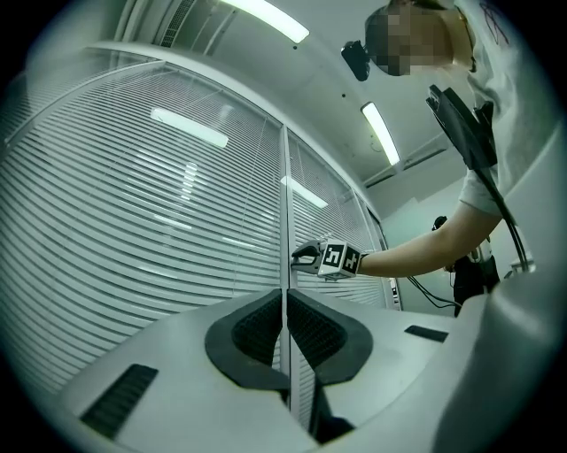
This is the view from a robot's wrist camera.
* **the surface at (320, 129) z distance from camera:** 2134 millimetres
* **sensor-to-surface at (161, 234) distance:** 242 millimetres
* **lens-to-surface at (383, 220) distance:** 2399 millimetres
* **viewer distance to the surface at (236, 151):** 516 millimetres
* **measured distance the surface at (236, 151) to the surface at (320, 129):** 2362 millimetres
